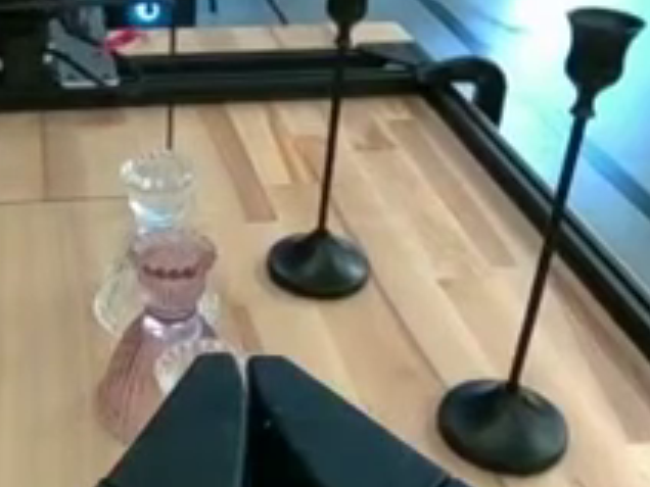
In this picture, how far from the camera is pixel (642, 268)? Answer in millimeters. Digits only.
2365
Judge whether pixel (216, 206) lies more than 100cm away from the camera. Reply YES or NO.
NO
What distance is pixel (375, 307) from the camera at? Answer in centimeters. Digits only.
65.3
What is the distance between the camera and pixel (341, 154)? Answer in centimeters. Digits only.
83.1
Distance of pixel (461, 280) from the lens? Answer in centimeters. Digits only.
68.9
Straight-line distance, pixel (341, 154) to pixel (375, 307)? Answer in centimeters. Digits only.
21.2
